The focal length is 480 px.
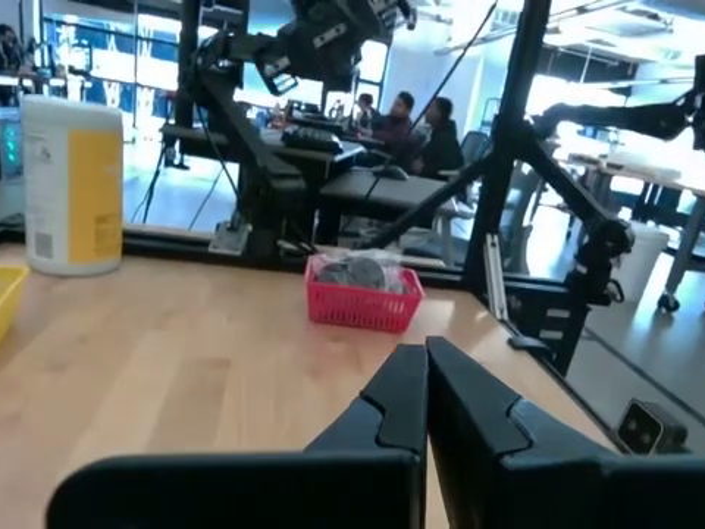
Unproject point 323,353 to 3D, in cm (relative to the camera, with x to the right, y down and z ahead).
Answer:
(-3.2, 10.0, 53.7)

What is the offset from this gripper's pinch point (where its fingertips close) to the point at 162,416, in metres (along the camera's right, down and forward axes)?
(-0.171, 0.104, 0.285)

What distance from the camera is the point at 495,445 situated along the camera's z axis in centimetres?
6.0

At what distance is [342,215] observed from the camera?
1.138m

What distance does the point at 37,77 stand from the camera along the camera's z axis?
4614 mm

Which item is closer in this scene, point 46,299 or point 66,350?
point 66,350

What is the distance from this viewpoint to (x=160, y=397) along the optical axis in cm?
41.6

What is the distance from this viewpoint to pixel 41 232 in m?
0.605

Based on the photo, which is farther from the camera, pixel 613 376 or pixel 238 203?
pixel 613 376

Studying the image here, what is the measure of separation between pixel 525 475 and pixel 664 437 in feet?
1.458

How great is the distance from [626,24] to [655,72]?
0.570 metres

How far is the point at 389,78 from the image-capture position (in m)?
4.388

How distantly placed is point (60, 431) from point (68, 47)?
5.346 metres

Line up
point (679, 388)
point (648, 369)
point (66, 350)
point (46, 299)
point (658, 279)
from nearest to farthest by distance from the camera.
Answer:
point (66, 350), point (46, 299), point (679, 388), point (648, 369), point (658, 279)

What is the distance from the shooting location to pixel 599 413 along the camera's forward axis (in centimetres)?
49.7

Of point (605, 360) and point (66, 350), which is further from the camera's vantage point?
point (605, 360)

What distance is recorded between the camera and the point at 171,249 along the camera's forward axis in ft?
2.432

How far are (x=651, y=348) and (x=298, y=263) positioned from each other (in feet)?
10.093

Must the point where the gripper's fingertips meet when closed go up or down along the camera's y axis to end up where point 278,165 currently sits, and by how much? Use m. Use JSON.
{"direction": "up", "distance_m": 0.177}

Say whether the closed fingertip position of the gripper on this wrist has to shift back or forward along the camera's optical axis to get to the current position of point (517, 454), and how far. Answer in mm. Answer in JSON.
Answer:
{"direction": "back", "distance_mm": 52}

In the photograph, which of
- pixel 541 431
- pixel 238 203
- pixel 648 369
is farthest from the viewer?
pixel 648 369

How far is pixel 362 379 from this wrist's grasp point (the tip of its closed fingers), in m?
0.398

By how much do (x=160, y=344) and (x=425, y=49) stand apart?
4425 mm

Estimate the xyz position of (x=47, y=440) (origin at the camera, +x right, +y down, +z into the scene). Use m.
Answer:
(-0.220, 0.127, 0.352)

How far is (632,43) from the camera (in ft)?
14.890

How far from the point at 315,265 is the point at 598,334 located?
3.020 meters

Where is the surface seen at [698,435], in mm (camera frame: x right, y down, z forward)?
(1601, 793, 2092)
